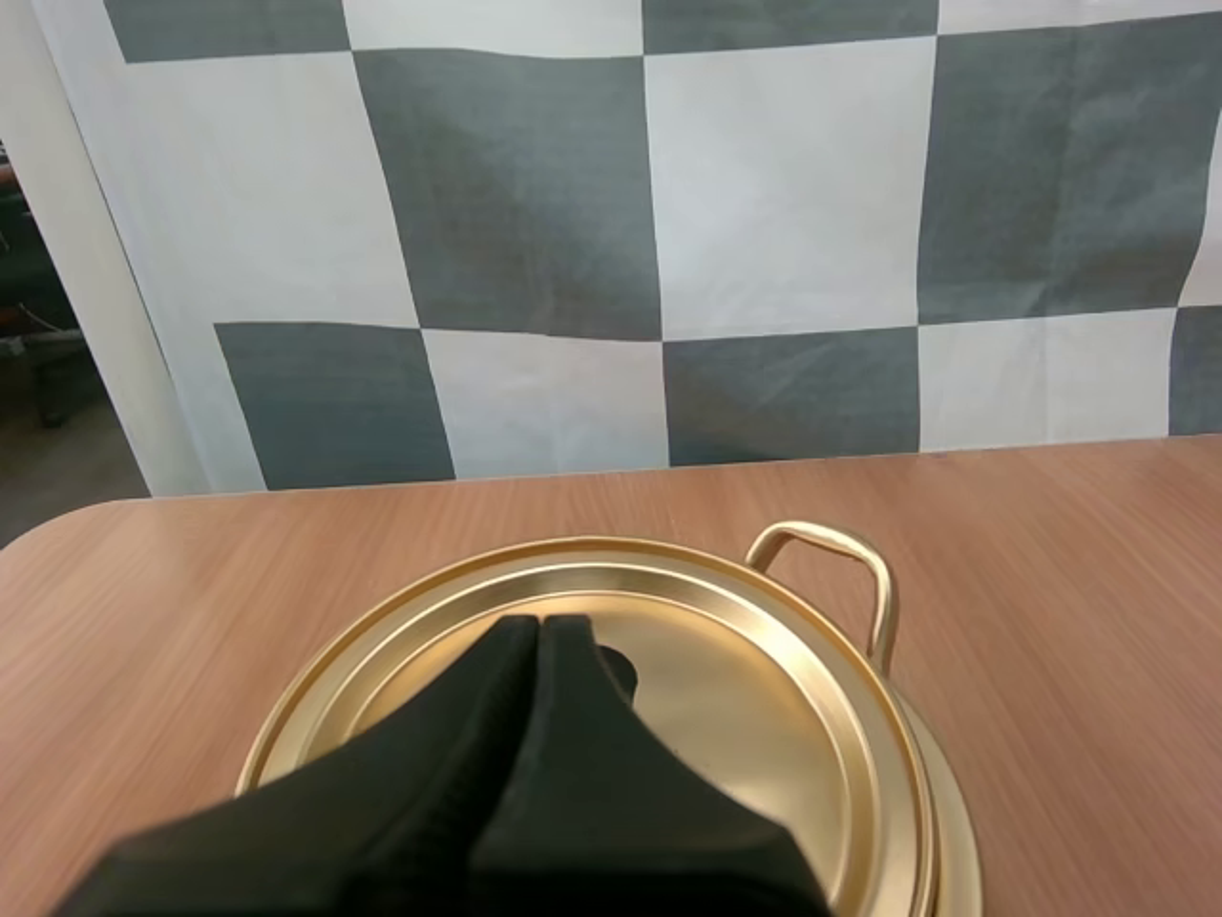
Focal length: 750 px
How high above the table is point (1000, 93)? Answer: 19.8 cm
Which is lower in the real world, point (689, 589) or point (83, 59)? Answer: point (689, 589)
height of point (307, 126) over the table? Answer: 20.7 cm
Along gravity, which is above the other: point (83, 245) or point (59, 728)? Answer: point (83, 245)
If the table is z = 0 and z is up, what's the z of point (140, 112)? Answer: 22.1 cm
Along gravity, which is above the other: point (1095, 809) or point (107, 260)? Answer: point (107, 260)
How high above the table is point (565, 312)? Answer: 9.4 cm
